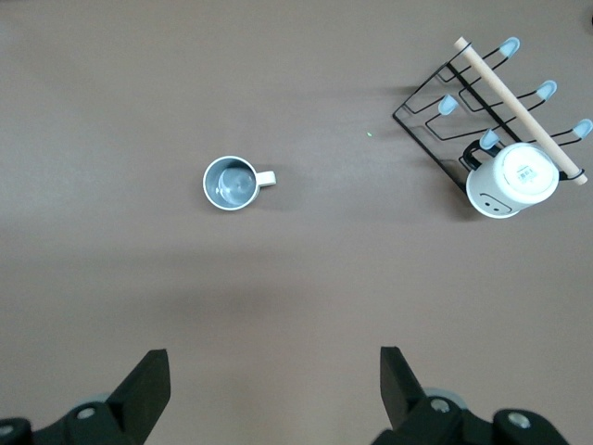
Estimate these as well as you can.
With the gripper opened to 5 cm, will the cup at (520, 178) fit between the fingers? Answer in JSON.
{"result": false}
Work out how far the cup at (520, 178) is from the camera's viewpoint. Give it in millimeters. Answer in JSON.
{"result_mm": 474}
